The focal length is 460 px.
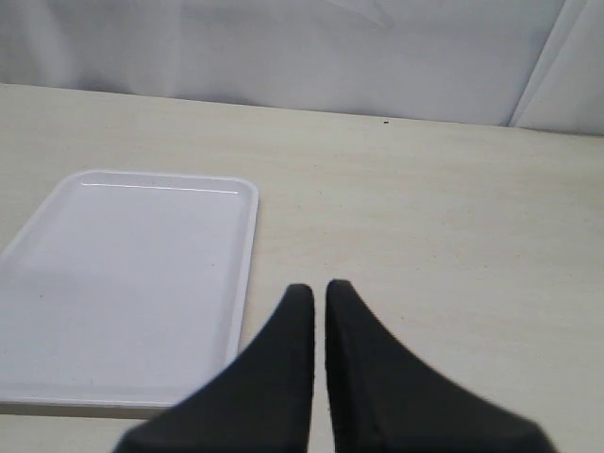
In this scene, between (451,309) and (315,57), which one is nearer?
(451,309)

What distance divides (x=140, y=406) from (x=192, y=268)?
12.6 cm

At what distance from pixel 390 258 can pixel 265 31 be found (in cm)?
36.0

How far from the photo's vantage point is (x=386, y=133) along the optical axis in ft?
2.08

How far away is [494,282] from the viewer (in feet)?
1.32

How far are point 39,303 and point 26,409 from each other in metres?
0.09

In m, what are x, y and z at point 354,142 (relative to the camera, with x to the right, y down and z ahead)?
(0.070, -0.087, 0.610)

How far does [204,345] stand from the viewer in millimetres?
332

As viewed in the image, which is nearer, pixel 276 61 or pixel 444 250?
pixel 444 250

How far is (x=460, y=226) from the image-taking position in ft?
1.53

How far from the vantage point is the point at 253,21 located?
606 mm

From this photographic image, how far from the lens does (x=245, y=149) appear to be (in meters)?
0.57

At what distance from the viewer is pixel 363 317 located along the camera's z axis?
9.4 cm

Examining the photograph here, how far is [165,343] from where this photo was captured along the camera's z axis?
0.33 m

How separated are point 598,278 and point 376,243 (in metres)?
0.20

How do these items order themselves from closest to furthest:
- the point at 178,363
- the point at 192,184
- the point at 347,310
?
the point at 347,310, the point at 178,363, the point at 192,184

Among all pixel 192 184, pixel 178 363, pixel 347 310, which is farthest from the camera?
pixel 192 184

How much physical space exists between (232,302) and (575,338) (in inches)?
10.38

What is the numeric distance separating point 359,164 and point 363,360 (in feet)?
1.61

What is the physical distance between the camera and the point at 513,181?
54.7 cm

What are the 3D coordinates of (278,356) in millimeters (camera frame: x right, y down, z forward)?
(-4, 25, 79)

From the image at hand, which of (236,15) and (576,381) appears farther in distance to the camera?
(236,15)

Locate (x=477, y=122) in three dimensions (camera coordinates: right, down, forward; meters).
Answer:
(0.250, -0.122, 0.665)
